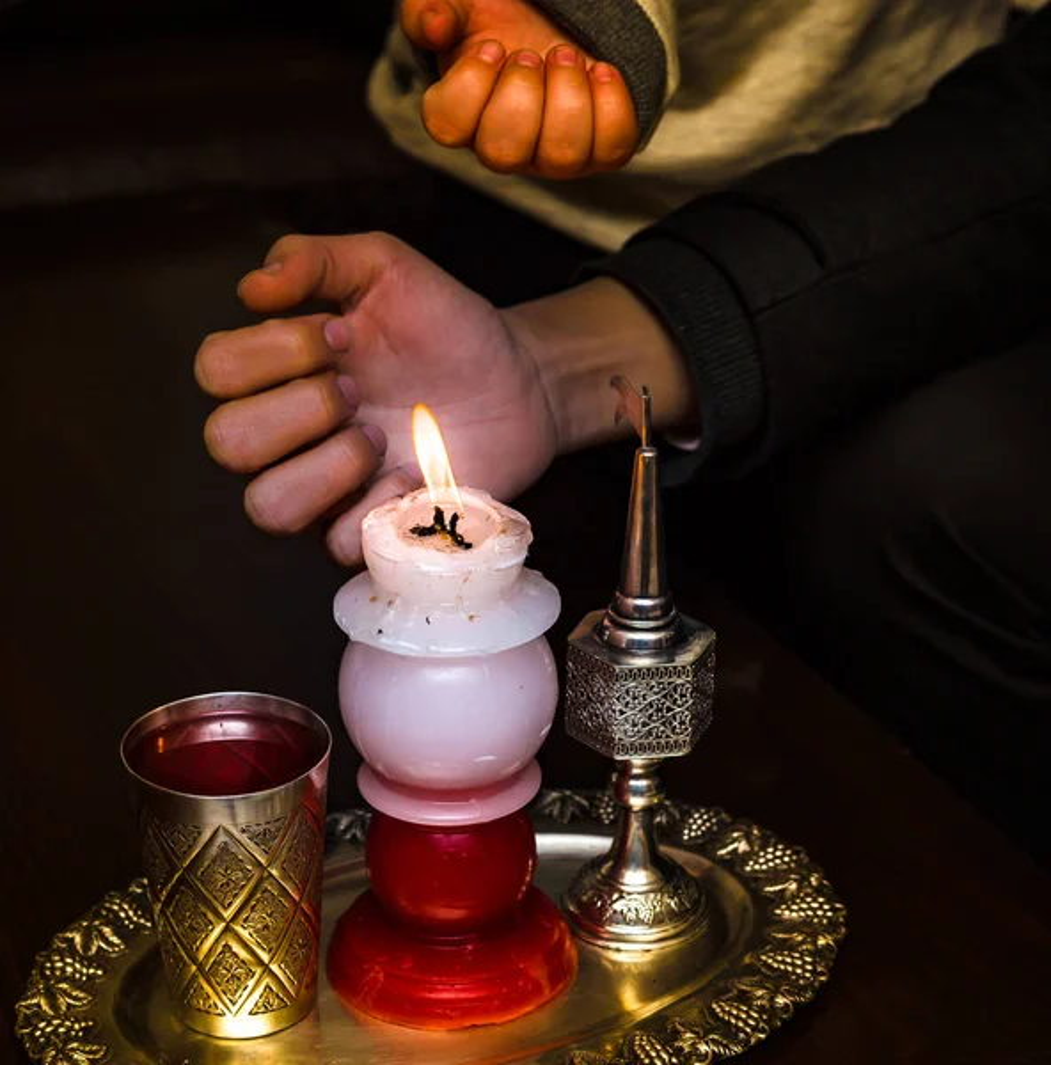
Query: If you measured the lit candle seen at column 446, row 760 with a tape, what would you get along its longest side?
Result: 18.9 cm.
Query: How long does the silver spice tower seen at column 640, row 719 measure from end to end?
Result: 17.7 cm.
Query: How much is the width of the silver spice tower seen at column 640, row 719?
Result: 4.4 cm.
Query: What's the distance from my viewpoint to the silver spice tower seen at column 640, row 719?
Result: 82.7 cm.
